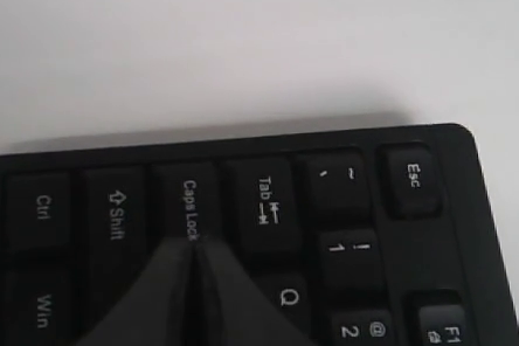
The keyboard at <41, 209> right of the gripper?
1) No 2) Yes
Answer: 1
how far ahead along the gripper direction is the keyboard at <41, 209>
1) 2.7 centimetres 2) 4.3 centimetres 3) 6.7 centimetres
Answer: 1
